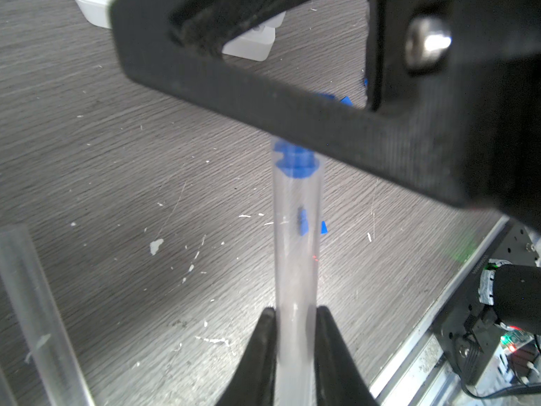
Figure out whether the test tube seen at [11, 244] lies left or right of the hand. left
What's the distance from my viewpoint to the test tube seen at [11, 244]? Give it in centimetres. 13.8 centimeters
